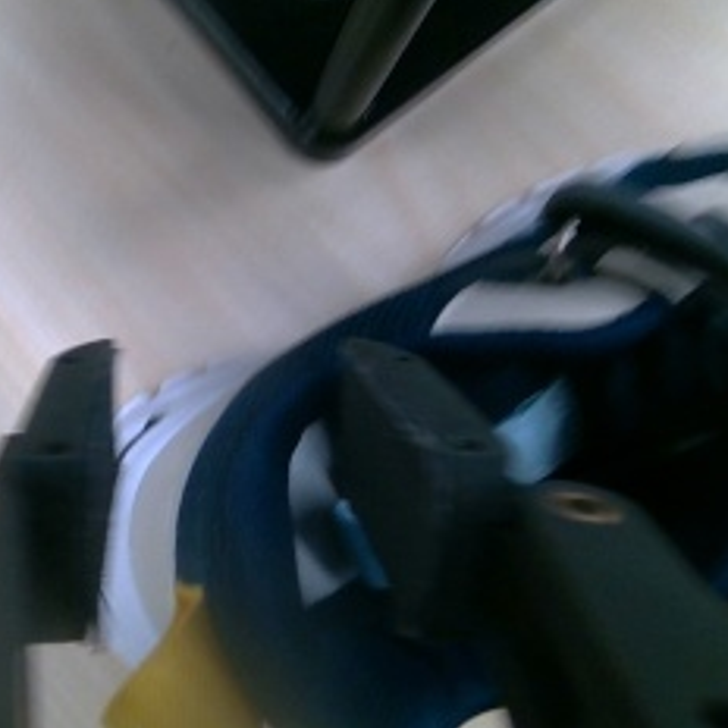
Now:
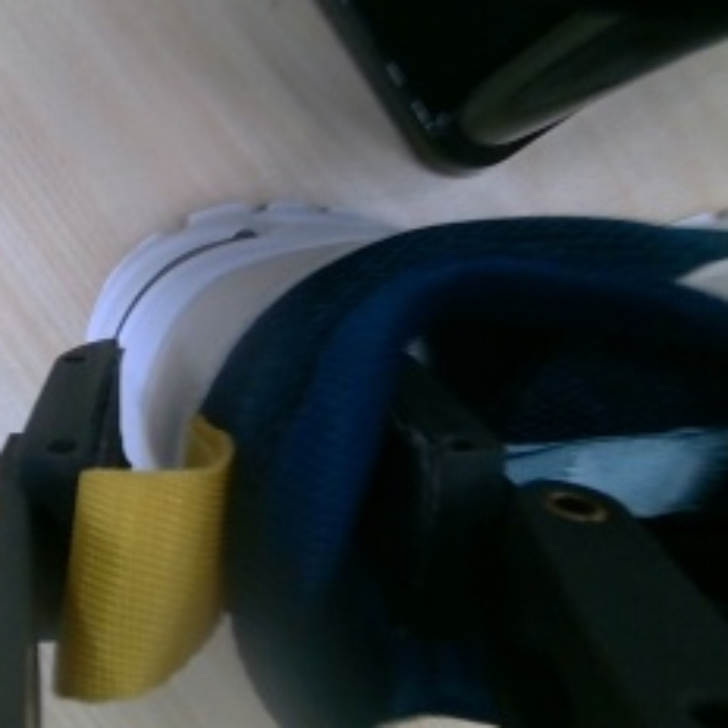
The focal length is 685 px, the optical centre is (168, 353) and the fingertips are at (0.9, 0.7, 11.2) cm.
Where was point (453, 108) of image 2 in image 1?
[309, 97]
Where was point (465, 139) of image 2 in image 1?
[327, 124]
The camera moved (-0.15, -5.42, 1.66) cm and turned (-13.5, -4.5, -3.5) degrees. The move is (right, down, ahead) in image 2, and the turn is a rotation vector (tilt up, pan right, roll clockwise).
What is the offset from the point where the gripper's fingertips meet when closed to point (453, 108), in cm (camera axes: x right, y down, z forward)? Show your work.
Same point in image 1: (309, 97)
Lens distortion: small
Without the rotation = (309, 97) rotated by (13.5, 4.5, 3.5) degrees = (412, -105)
Disparity in y = -105 - 108 = -213 px
Pixels from centre = -105 - 353 = -458 px
Depth = (focal length * move down - pixels from centre * move ahead) / disparity = (685 * (-5.42) - (-458) * 1.66) / (-213) = (-3712.7 - (-760.28)) / (-213) = -2952.42 / (-213) = 13.9 cm
Right of the camera = (x - centre x) * depth / focal length = (453 - 168) * 13.9 / 685 = 5.8 cm
Down from the camera = (y - centre y) * depth / focal length = (108 - 353) * 13.9 / 685 = -5.0 cm
From the fingertips = (right, down, depth) - fingertips = (5.8, -5.0, 13.9) - (0.9, 0.7, 11.2) = (4.9, -5.7, 2.7) cm
If I closed now, would that point be between the fingertips? no
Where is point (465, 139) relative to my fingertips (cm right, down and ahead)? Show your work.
Same point in image 1: (327, 124)
Lens distortion: small
Without the rotation = (327, 124) rotated by (13.5, 4.5, 3.5) degrees = (429, -69)
Disparity in y = -69 - 139 = -208 px
Pixels from centre = -69 - 353 = -422 px
Depth = (focal length * move down - pixels from centre * move ahead) / disparity = (685 * (-5.42) - (-422) * 1.66) / (-208) = (-3712.7 - (-700.52)) / (-208) = -3012.18 / (-208) = 14.5 cm
Right of the camera = (x - centre x) * depth / focal length = (465 - 168) * 14.5 / 685 = 6.3 cm
Down from the camera = (y - centre y) * depth / focal length = (139 - 353) * 14.5 / 685 = -4.5 cm
From the fingertips = (right, down, depth) - fingertips = (6.3, -4.5, 14.5) - (0.9, 0.7, 11.2) = (5.4, -5.2, 3.3) cm
If I closed now, would that point be between the fingertips? no
